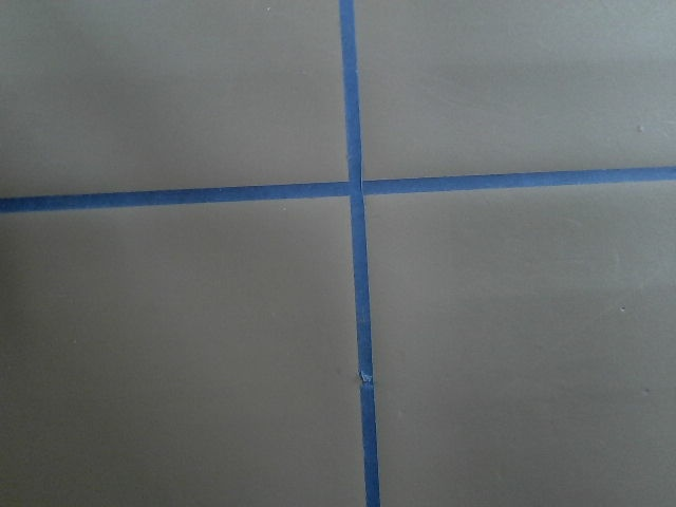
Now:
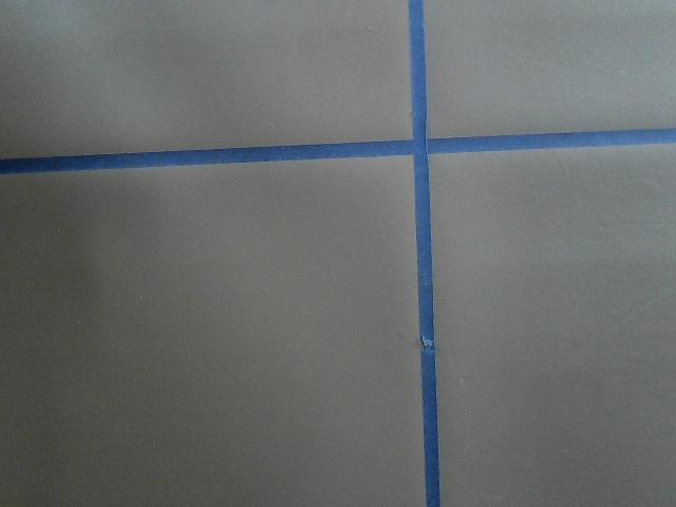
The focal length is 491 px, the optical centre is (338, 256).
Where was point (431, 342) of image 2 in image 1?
[370, 378]
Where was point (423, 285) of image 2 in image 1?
[361, 323]
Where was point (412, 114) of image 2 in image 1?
[347, 156]
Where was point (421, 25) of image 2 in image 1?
[355, 71]
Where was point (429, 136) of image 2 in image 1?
[364, 178]
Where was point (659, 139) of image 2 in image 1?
[579, 180]
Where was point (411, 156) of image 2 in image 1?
[347, 197]
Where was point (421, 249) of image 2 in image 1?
[359, 288]
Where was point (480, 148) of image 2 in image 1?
[413, 189]
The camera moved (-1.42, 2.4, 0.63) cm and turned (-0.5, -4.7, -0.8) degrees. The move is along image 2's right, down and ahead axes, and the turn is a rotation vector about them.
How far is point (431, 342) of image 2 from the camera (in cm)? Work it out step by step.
Same point in image 1: (370, 378)
Lens distortion: small
Corrected for the turn = (370, 378) rotated by (0.5, 4.7, 0.8) degrees = (409, 375)
Parallax in y = 375 - 342 = 33 px
Pixels from centre = 375 - 256 = 119 px
Depth = (focal length * move down - pixels from centre * move ahead) / parallax = (491 * 2.4 - 119 * 0.63) / 33 = (1178.4 - 74.97) / 33 = 1103.43 / 33 = 33.4 cm
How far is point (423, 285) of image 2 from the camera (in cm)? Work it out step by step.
Same point in image 1: (361, 323)
Lens distortion: small
Corrected for the turn = (361, 323) rotated by (0.5, 4.7, 0.8) degrees = (401, 320)
Parallax in y = 320 - 285 = 35 px
Pixels from centre = 320 - 256 = 64 px
Depth = (focal length * move down - pixels from centre * move ahead) / parallax = (491 * 2.4 - 64 * 0.63) / 35 = (1178.4 - 40.32) / 35 = 1138.08 / 35 = 32.5 cm
